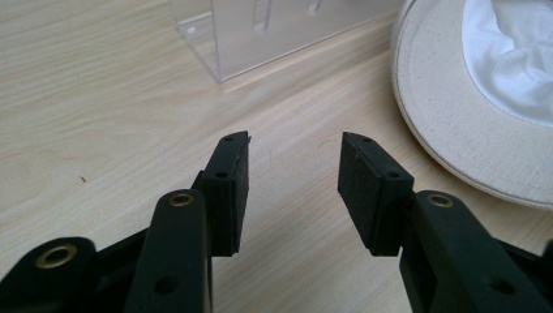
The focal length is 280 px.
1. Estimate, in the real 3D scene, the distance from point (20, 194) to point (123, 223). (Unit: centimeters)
About 5.2 cm.
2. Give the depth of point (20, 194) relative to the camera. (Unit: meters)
About 0.133 m.
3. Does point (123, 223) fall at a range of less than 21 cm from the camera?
Yes.
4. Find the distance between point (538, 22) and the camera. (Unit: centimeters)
About 18.4 cm.
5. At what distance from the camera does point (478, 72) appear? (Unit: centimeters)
About 17.1 cm.
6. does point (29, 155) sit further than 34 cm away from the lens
No.
